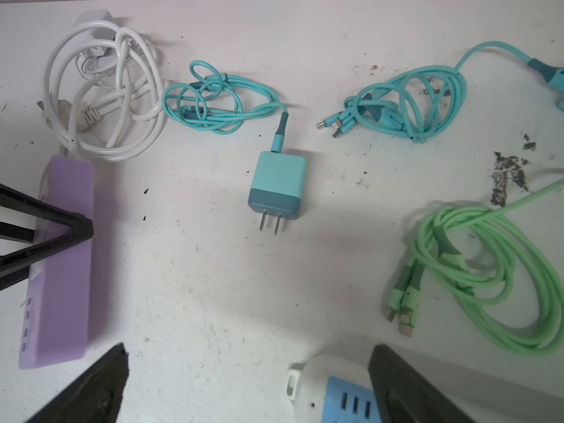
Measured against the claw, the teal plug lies right.
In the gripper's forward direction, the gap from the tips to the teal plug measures 12.3 cm.
